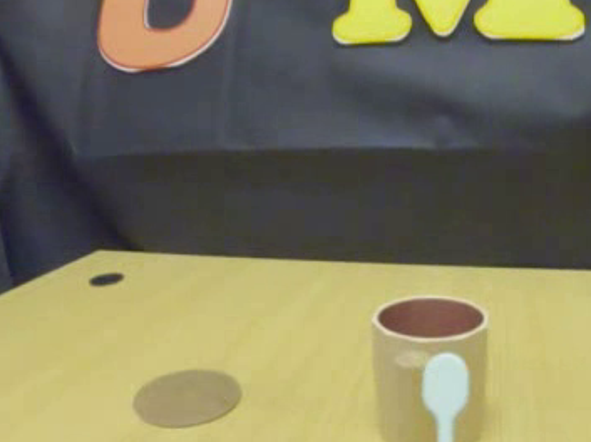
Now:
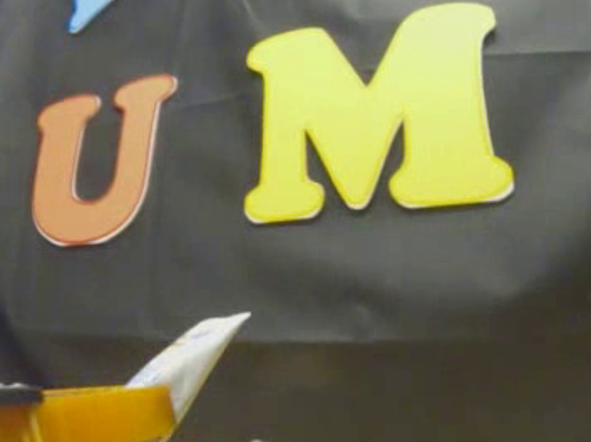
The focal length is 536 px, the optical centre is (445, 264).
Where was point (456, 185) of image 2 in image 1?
[535, 23]
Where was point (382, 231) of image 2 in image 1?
[465, 56]
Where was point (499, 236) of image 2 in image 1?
[568, 70]
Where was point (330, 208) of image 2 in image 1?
[417, 33]
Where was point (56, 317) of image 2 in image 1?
[123, 139]
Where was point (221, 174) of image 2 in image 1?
[308, 3]
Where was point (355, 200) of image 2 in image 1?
[441, 28]
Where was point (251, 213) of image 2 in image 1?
[339, 35]
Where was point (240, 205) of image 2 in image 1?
[328, 28]
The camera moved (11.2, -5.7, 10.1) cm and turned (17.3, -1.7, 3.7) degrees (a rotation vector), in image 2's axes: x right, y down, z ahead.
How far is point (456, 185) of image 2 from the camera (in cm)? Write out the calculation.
In image 1: (535, 23)
Lens distortion: too large to triangulate
Depth by eye ~ 64.7 cm
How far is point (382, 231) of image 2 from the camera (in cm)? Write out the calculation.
In image 1: (465, 56)
Lens distortion: too large to triangulate
Depth by eye ~ 65.3 cm
